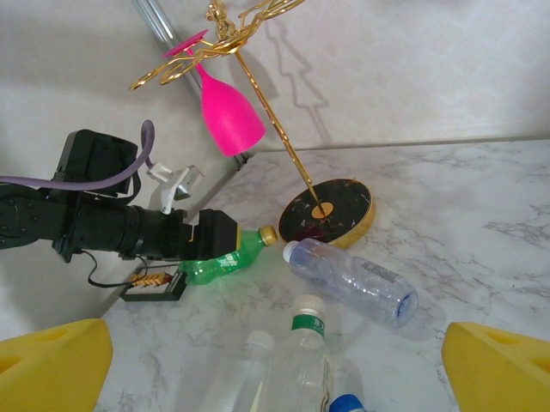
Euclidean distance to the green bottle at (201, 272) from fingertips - 42.7cm
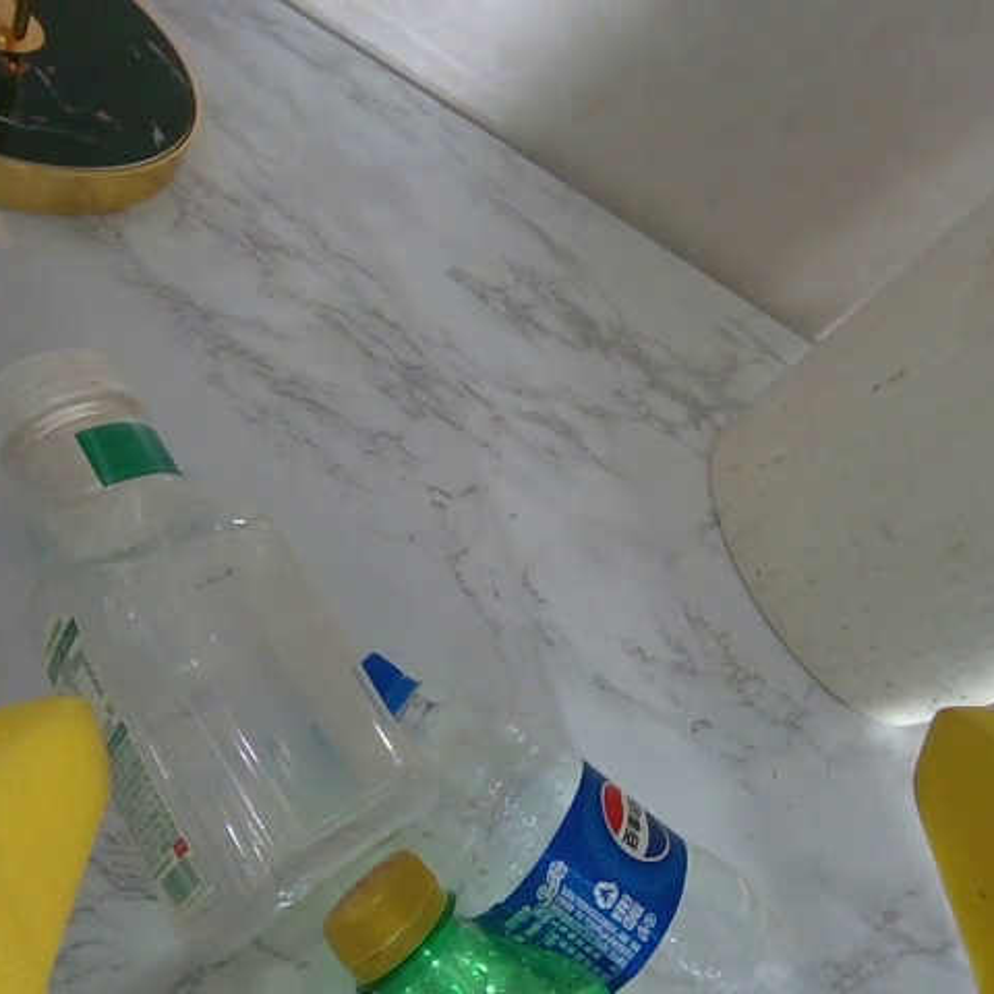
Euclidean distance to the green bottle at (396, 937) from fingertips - 12.9cm
